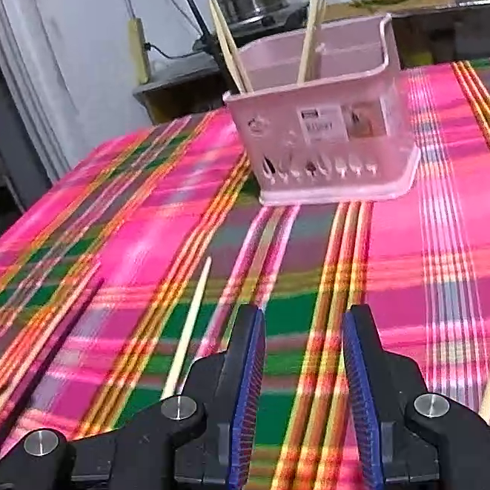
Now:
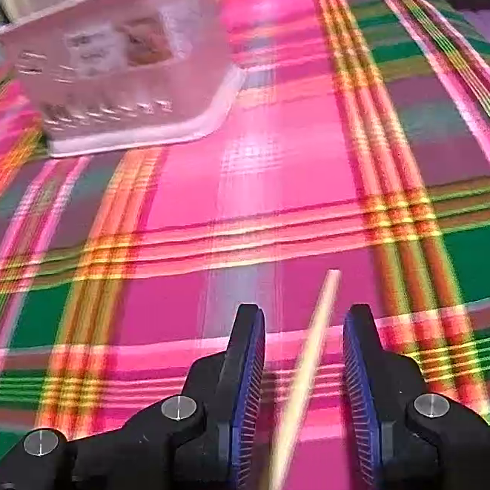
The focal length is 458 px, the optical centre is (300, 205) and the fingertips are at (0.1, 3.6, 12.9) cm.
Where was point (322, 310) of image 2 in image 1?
out of view
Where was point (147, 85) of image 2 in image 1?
[359, 154]
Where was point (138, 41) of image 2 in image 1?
[359, 120]
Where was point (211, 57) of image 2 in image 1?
[403, 136]
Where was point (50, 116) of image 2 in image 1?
[269, 171]
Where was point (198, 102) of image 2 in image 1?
[396, 170]
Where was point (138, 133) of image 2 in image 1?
[345, 190]
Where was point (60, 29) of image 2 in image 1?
[292, 103]
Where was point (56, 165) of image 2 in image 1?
[270, 210]
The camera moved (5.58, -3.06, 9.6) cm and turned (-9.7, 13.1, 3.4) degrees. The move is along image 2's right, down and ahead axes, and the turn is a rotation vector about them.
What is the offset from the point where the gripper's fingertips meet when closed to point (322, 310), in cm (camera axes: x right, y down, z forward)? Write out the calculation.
In image 1: out of view, so can't triangulate
Depth by eye: about 17.2 cm
Right of the camera = (x - centre x) * depth / focal length = (322 - 300) * 17.2 / 458 = 0.8 cm
Down from the camera = (y - centre y) * depth / focal length = (310 - 205) * 17.2 / 458 = 3.9 cm
Offset = (right, down, depth) - fingertips = (0.8, 3.9, 17.2) - (0.1, 3.6, 12.9) = (0.7, 0.3, 4.3) cm
Between the fingers? no
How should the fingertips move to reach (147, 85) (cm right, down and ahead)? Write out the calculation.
In image 1: (359, 154)
Lens distortion: too large to triangulate
Depth by eye: about 26.6 cm
Right of the camera: about -9.5 cm
Down from the camera: about -7.4 cm
Offset = (right, down, depth) - fingertips = (-9.5, -7.4, 26.6) - (0.1, 3.6, 12.9) = (-9.6, -11.0, 13.7) cm
Between the fingers? no
